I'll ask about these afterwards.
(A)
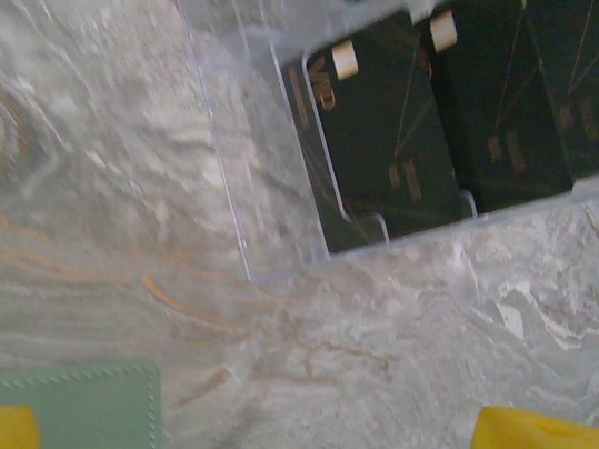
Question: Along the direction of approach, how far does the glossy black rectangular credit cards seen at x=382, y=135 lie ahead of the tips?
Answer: Roughly 4.2 in.

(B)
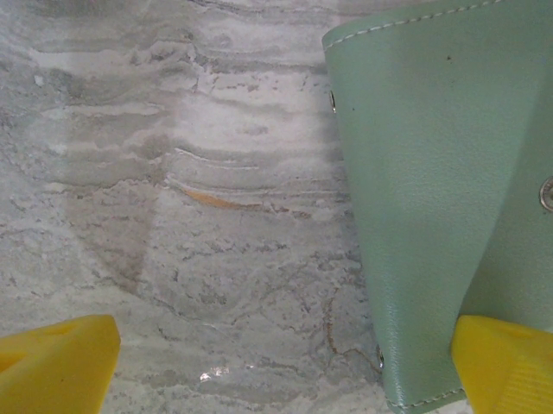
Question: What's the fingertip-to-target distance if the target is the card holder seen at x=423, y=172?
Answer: Looks like 2.2 in.

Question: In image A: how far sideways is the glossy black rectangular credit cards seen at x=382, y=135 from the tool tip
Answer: Something like 2.0 in right.

